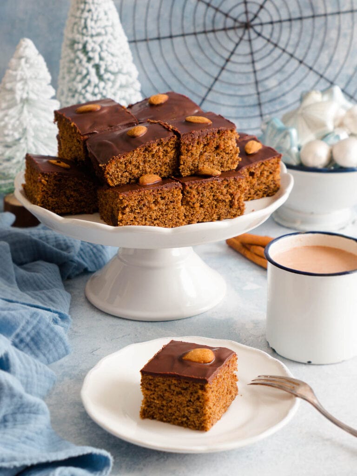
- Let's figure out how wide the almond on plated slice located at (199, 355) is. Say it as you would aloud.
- one centimetre
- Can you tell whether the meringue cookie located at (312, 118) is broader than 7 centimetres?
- no
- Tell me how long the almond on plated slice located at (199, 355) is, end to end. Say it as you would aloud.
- two centimetres
